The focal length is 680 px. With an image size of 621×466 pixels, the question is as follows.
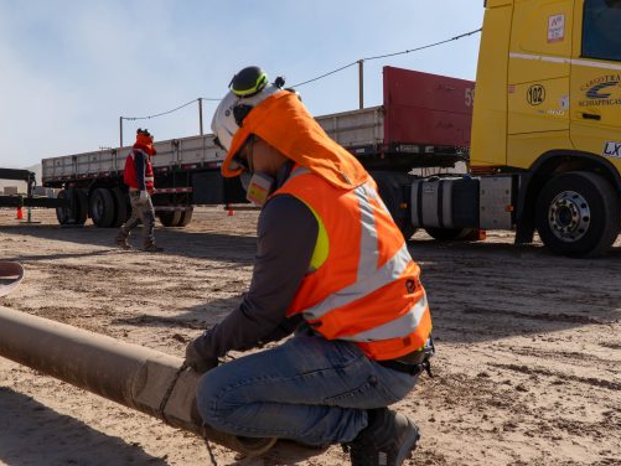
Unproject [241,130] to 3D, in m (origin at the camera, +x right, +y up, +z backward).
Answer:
(-0.24, 0.35, -2.36)

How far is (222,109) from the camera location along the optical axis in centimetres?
258

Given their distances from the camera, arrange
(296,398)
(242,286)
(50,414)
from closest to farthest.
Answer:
1. (296,398)
2. (50,414)
3. (242,286)

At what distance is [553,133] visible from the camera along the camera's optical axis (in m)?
8.24

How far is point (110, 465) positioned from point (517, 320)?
11.2ft

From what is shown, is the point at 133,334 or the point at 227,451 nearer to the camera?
the point at 227,451

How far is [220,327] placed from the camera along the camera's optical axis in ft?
7.57

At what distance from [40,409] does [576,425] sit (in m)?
2.53

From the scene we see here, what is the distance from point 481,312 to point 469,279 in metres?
1.79

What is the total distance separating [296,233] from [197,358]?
668mm

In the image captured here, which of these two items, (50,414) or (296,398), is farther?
(50,414)

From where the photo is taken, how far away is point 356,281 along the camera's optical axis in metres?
2.11

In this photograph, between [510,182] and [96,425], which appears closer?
[96,425]

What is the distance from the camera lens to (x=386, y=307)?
2.15 meters

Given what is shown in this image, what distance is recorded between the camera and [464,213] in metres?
9.60

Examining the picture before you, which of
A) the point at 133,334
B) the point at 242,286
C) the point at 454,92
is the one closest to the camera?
the point at 133,334

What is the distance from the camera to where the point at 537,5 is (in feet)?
27.3

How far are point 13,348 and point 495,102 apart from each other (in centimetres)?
698

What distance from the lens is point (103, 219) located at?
652 inches

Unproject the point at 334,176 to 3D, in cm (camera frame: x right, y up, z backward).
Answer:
(7, 18, -215)

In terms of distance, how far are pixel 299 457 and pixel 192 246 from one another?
9764 millimetres

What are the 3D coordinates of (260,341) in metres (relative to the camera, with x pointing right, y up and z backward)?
(-0.18, -0.38, -2.42)

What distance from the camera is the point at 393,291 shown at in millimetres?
2164
